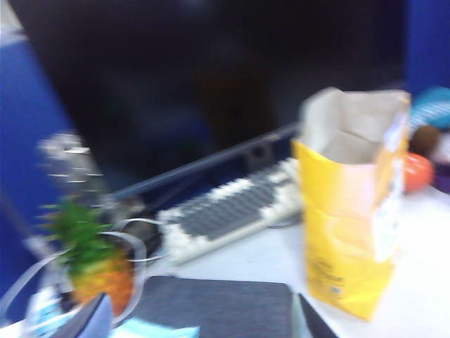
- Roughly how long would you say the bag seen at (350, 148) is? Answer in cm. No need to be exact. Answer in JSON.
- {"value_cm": 29}
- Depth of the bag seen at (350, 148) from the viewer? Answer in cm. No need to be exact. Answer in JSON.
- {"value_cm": 43}
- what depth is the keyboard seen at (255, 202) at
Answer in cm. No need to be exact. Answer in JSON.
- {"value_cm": 66}
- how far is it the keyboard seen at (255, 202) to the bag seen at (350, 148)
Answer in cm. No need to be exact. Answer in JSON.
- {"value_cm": 27}
